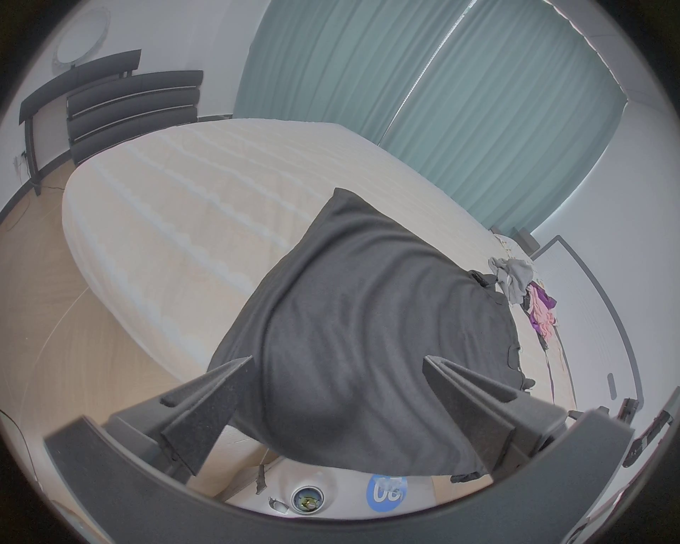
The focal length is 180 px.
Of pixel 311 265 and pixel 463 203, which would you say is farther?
pixel 463 203

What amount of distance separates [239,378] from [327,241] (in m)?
0.198

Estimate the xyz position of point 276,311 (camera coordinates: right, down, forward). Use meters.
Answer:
(-0.060, 0.037, 0.167)

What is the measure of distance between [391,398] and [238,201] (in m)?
0.313

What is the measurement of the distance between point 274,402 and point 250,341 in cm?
5.5

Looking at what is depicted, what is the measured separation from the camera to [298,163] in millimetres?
384

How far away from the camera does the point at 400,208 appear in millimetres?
471

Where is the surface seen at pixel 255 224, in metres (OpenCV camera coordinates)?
(-0.110, -0.063, 0.223)

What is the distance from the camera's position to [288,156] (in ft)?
1.280

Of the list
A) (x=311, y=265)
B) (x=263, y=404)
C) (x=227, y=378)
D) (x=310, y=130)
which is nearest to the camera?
(x=227, y=378)

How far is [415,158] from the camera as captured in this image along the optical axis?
133.8 centimetres

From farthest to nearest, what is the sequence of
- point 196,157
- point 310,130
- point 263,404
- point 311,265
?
point 310,130 → point 196,157 → point 311,265 → point 263,404

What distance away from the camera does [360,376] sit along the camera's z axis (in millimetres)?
163

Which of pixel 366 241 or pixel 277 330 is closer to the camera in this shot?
pixel 277 330

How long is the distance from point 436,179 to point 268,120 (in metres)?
1.410

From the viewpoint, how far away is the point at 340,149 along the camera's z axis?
0.618m

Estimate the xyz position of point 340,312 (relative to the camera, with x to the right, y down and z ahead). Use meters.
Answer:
(0.001, 0.043, 0.194)

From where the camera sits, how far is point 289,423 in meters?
0.121

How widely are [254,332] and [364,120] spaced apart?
176.2 cm

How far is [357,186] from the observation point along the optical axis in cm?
43.5

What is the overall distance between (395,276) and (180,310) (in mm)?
269

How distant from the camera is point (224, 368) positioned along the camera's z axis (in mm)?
74

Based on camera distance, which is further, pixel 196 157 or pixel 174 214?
pixel 196 157
